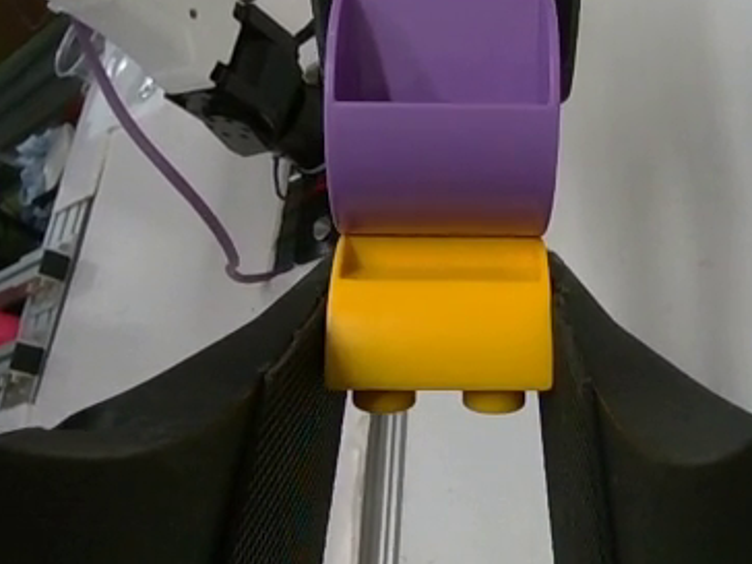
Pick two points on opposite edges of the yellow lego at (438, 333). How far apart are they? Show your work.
Actual span ≈ 2.2 cm
Edges: (438, 388), (440, 237)
Apparent span = sqrt((440 - 438)^2 + (388 - 237)^2) = 151 px
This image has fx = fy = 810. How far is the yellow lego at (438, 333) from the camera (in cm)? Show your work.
Depth = focal length * actual span / apparent span = 810 * 2.2 / 151 = 11.8 cm
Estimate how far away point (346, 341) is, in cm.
11.1
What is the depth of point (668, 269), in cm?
42.6
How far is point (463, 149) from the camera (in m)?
0.110
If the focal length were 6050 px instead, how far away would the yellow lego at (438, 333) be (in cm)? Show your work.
Depth = focal length * actual span / apparent span = 6050 * 2.2 / 151 = 88.1 cm
